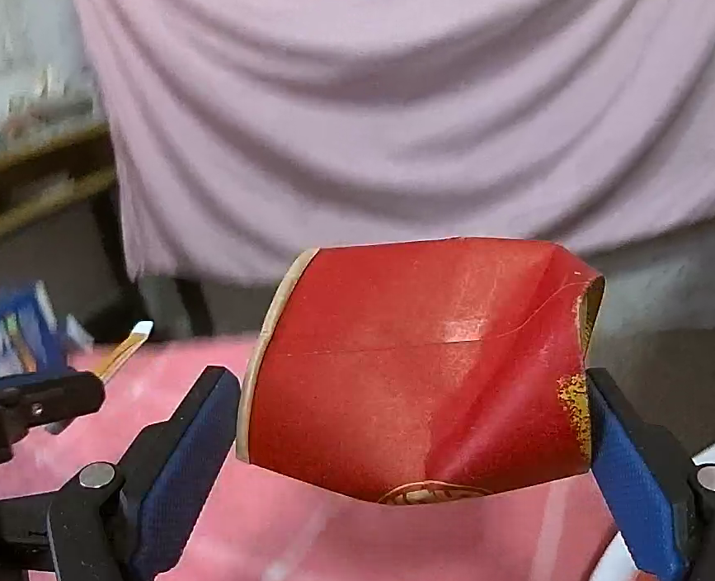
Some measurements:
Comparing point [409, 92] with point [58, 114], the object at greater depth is point [58, 114].
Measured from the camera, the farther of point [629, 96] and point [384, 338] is point [629, 96].
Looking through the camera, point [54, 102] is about 1.082 m away.
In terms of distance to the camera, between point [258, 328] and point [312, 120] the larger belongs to point [258, 328].
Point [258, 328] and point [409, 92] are 0.822 m apart.
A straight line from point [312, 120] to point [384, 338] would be 0.990 m long.
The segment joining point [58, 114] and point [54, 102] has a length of 0.034 m.
